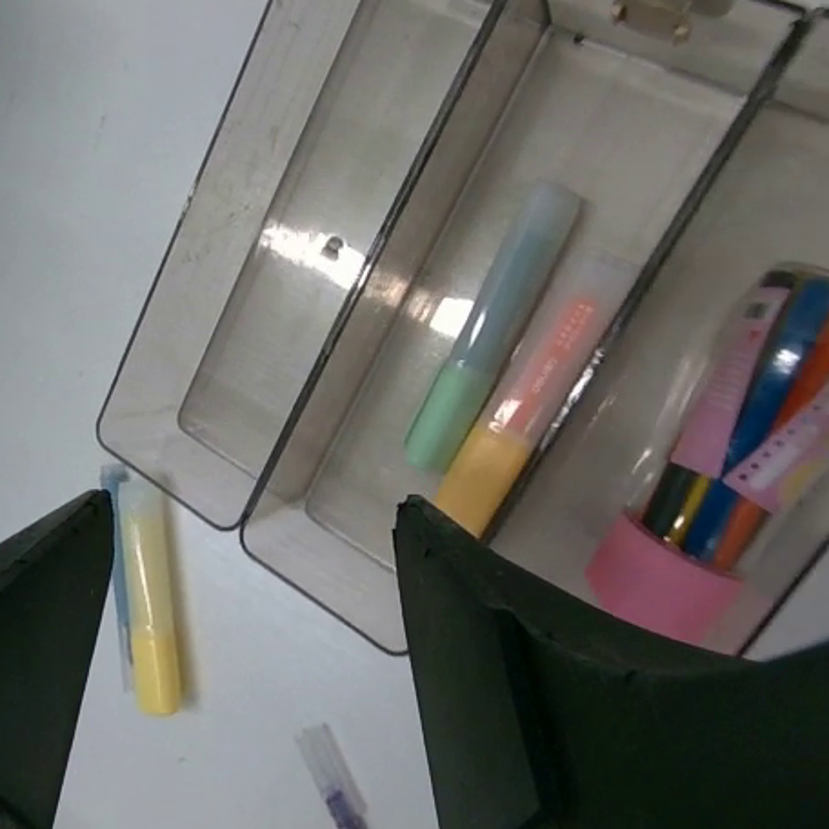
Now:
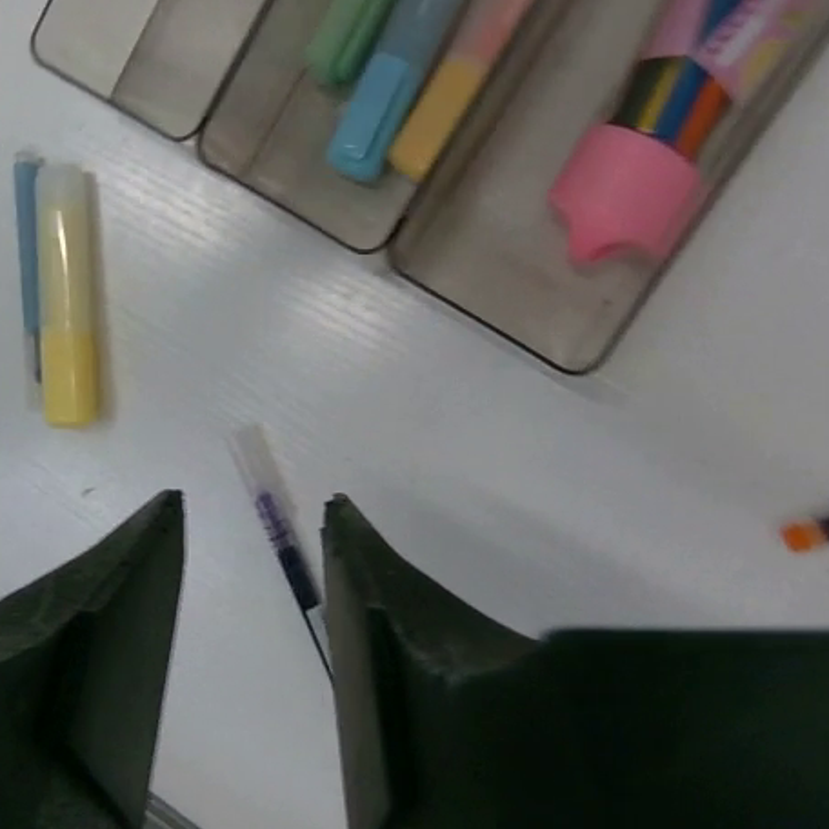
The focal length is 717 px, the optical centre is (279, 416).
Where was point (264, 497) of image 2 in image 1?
[335, 796]
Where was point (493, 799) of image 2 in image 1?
on the gripper
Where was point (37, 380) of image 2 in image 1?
[130, 665]
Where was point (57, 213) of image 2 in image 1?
[135, 526]
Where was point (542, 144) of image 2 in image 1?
[585, 490]
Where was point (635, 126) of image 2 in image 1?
[663, 534]
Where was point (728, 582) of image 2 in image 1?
out of view
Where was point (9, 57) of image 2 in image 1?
[89, 377]
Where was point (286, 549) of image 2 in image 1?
out of view
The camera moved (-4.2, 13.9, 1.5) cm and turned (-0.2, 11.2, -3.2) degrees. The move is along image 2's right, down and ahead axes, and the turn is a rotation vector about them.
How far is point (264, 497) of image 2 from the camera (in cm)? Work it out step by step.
Match in image 1: (335, 796)
Lens distortion: small
Without the rotation = (335, 796) rotated by (0.2, -11.2, 3.2) degrees = (173, 794)
Shift in y = 794 − 497 = 297 px
Pixels from centre = 794 − 416 = 378 px
Depth = (focal length × move down − pixels from centre × move ahead) ÷ shift = (717 × 13.9 − 378 × 1.5) ÷ 297 = (9966.3 − 567) ÷ 297 = 9399.3 ÷ 297 = 31.6 cm
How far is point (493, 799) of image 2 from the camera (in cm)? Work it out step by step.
Match in image 1: it moves with the camera, so can't triangulate
Depth ≈ 4.2 cm
